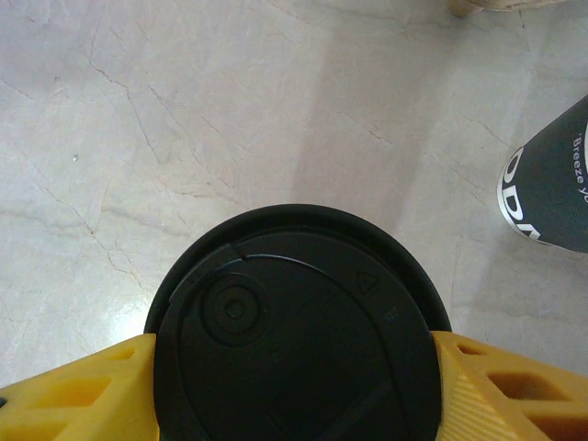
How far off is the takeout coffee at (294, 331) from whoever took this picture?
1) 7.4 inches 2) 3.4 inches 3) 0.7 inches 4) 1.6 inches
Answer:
2)
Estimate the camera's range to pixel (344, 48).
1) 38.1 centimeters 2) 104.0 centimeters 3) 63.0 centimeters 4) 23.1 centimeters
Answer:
4)
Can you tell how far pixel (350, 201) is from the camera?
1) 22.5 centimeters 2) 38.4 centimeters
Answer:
1)
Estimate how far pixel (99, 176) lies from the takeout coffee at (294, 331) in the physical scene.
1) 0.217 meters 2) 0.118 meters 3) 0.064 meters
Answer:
1)
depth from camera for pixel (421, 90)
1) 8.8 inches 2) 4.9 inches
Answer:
1)
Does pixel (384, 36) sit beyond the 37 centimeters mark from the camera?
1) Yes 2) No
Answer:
2)
